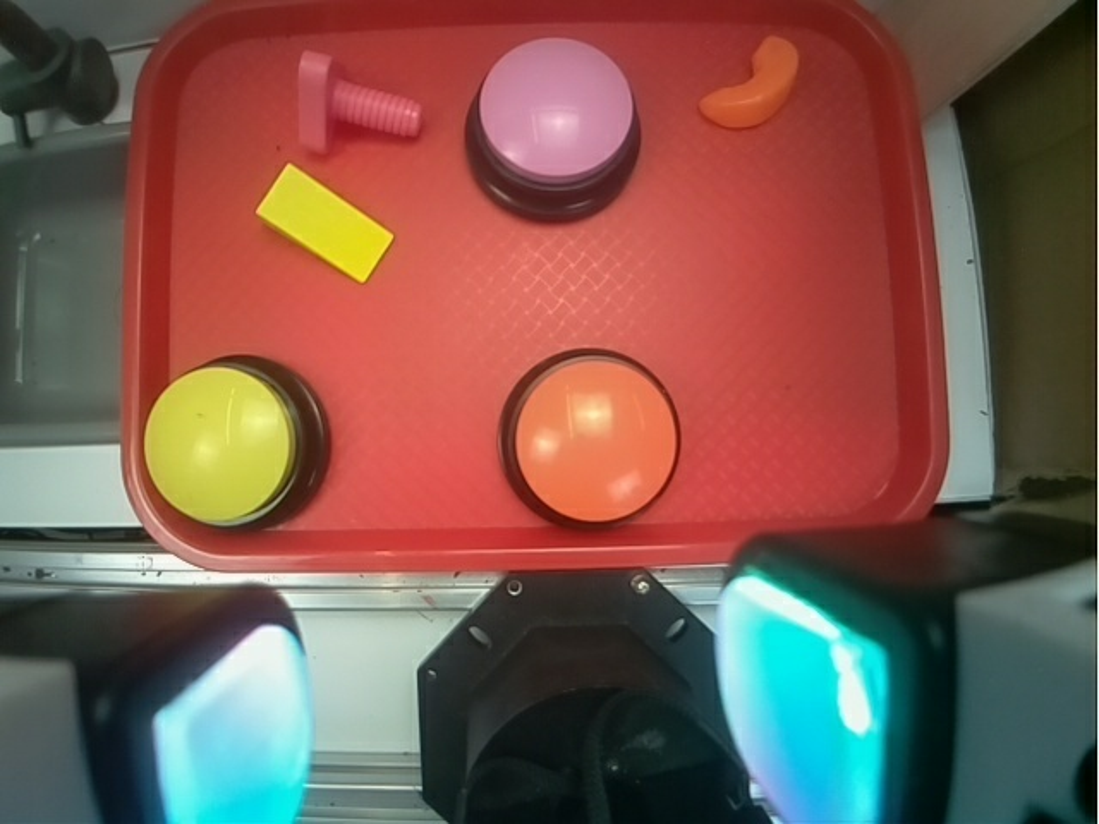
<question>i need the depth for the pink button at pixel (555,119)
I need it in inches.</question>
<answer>9.9</answer>
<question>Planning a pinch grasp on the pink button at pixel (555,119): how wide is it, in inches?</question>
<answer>2.8</answer>
